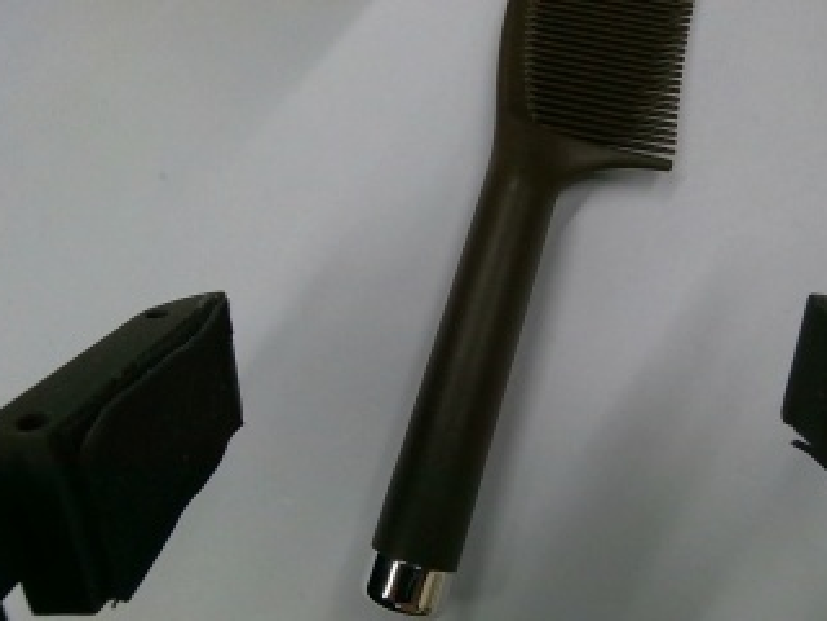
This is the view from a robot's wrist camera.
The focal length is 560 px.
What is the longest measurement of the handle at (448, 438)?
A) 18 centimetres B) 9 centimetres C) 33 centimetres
B) 9 centimetres
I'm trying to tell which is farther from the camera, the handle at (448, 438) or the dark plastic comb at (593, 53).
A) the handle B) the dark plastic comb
B) the dark plastic comb
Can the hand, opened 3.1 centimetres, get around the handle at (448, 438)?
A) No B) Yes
B) Yes
